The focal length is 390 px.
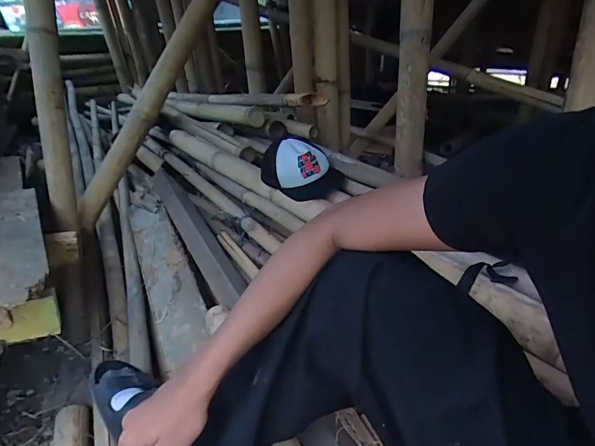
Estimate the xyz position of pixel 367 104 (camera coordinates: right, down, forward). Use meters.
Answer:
(0.374, -0.635, 2.071)

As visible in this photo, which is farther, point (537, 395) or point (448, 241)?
point (537, 395)

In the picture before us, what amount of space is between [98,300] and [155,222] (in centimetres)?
29.5

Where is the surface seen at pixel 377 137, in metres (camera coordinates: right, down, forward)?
(0.354, -0.378, 1.707)

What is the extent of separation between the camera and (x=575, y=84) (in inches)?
28.88

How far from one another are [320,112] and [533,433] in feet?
3.616

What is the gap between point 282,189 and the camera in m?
1.047

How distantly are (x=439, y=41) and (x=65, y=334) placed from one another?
66.24 inches

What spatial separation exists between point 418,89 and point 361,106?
3.267 feet

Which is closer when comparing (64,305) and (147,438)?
(147,438)

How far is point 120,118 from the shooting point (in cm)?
229.8

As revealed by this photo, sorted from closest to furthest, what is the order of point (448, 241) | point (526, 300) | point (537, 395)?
point (448, 241)
point (537, 395)
point (526, 300)

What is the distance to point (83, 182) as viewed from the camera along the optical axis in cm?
156.8

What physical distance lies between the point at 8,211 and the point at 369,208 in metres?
0.823

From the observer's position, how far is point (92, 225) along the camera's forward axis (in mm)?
1103

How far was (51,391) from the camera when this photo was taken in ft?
3.140

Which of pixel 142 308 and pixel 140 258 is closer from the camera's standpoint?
pixel 142 308

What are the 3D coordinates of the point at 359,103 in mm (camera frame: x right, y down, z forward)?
(321, -620, 1999)

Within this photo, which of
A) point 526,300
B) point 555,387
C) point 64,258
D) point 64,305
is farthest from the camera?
point 64,305

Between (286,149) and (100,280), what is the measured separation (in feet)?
2.139

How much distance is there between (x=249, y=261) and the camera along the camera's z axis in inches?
39.51

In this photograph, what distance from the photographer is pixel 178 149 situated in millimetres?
1514

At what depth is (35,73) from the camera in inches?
35.52
